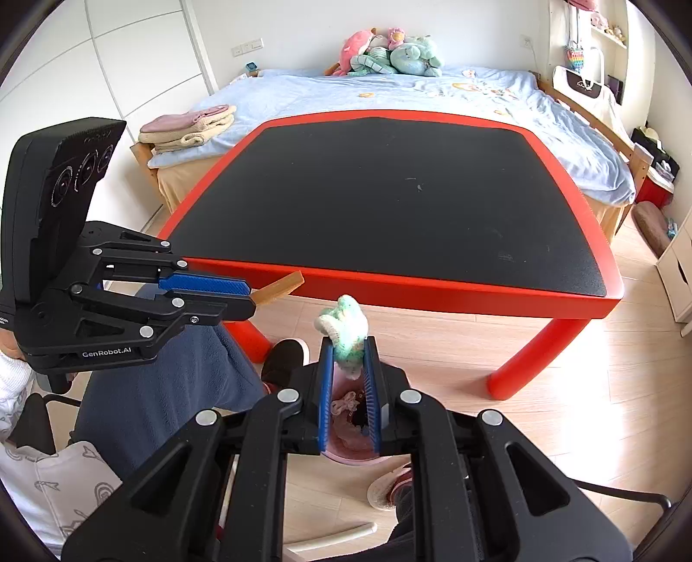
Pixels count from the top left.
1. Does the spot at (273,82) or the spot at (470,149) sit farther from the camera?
The spot at (273,82).
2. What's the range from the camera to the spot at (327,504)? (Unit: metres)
About 0.47 metres.
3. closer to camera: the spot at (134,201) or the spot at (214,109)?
The spot at (214,109).
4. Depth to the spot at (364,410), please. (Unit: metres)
About 0.59 metres.
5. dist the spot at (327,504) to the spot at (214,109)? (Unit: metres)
About 1.32 metres.
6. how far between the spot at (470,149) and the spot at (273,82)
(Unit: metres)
About 1.24 metres.
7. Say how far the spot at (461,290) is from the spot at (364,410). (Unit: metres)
About 0.46 metres.
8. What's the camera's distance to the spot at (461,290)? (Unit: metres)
About 0.24 metres.
